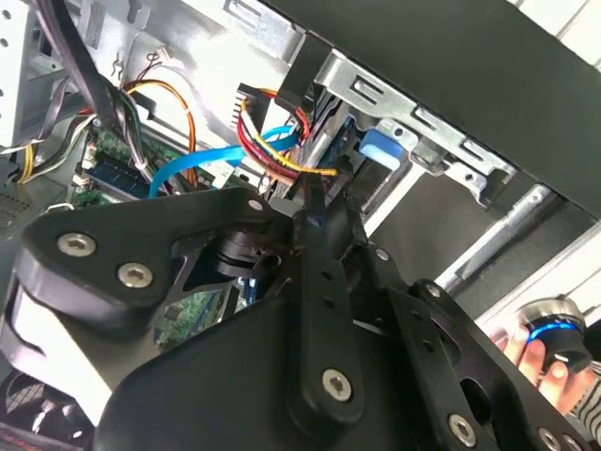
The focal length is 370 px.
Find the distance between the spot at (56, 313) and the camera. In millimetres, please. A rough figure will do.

65 millimetres

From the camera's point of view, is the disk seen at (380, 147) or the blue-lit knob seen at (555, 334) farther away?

The blue-lit knob

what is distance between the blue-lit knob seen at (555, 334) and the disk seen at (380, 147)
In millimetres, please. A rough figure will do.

345 millimetres

